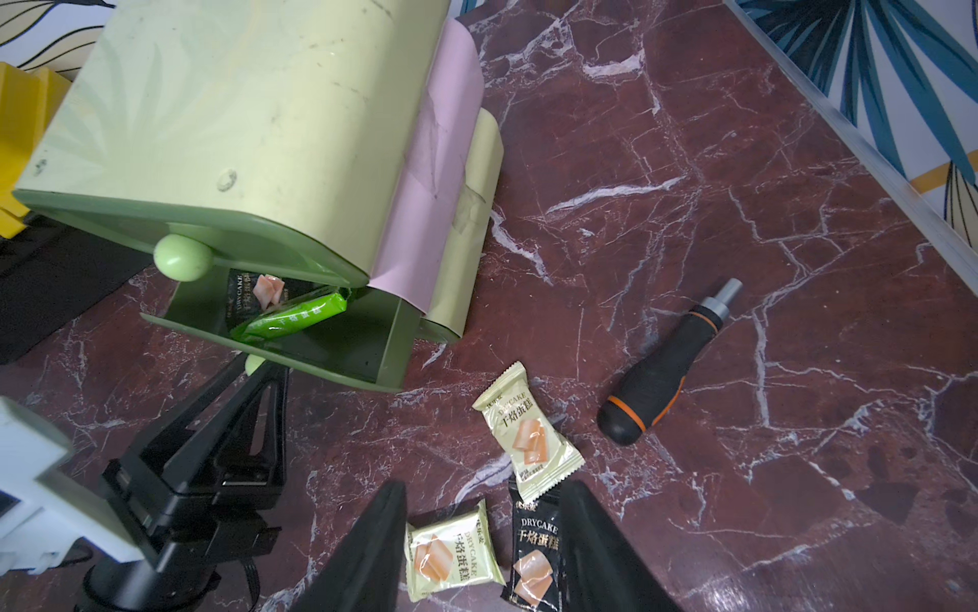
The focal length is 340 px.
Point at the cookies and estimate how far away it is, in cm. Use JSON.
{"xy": [528, 433], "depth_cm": 27.5}
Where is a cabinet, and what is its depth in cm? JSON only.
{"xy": [238, 106], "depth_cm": 14.3}
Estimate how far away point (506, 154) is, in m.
0.384
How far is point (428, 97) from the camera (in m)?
0.215
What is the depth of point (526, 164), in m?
0.374
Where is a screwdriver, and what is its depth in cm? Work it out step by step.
Pixel: (651, 382)
Opposite edges: (608, 438), (737, 280)
Size in the image = sqrt((737 - 608)**2 + (438 - 280)**2) = 204 px
Real size ~ 15.5 cm
Depth = focal length * real size / size in the image = 340 * 15.5 / 204 = 25.8 cm
